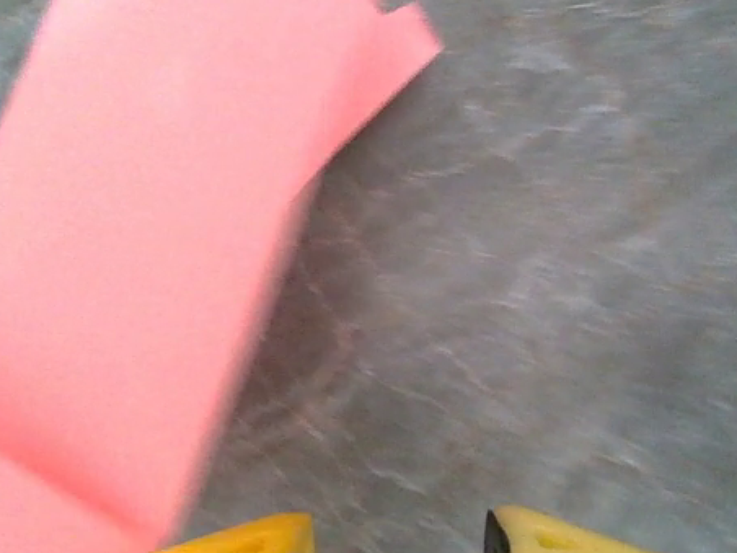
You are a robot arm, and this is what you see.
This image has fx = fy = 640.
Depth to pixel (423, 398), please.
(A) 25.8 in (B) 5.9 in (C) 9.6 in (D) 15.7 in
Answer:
(B) 5.9 in
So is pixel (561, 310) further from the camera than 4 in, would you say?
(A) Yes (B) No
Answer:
(A) Yes
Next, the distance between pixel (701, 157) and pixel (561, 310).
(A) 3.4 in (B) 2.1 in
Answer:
(B) 2.1 in
